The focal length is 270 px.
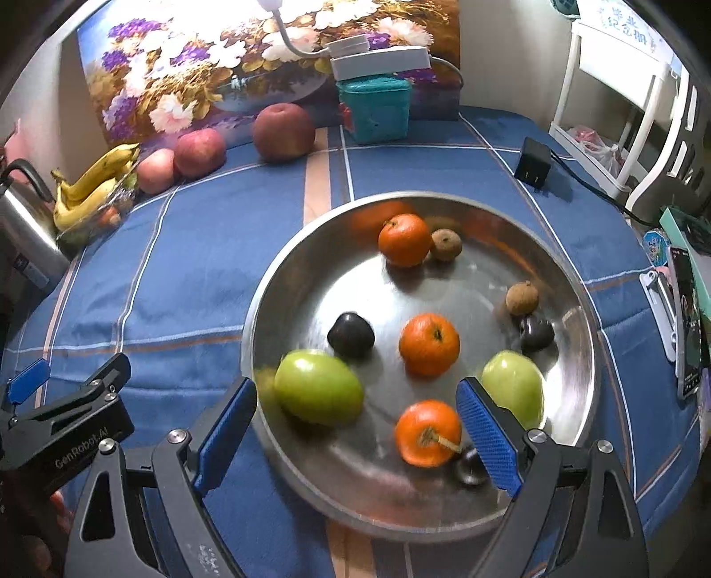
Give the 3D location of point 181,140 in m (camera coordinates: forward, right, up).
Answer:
(0.268, -0.238, 0.228)

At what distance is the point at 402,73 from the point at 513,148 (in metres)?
0.192

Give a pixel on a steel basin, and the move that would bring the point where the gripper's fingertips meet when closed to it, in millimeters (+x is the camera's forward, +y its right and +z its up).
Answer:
(573, 285), offset (22, 159, 51)

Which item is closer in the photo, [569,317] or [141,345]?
[569,317]

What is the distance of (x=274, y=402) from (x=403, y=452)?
3.01 inches

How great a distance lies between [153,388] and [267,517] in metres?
0.135

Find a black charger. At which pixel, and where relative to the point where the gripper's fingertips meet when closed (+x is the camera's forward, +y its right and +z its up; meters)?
[533,168], offset (0.103, 0.204, 0.193)

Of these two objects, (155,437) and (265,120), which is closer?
(155,437)

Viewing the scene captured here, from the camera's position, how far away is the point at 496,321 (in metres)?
0.179

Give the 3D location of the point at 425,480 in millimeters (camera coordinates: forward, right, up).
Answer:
(133, 42, -103)

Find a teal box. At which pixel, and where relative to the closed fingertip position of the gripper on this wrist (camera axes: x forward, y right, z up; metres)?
(376, 109), offset (0.129, 0.024, 0.265)

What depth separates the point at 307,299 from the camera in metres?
0.191

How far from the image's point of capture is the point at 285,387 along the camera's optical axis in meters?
0.137

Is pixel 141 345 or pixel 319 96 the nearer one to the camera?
pixel 141 345

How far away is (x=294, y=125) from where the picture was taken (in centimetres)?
25.5

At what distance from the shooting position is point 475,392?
95mm

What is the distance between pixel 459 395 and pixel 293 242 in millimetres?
142

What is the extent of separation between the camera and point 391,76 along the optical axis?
0.237m

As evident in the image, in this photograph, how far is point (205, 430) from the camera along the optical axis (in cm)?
7.1

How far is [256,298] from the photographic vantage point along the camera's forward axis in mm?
165

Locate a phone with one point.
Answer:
(687,325)
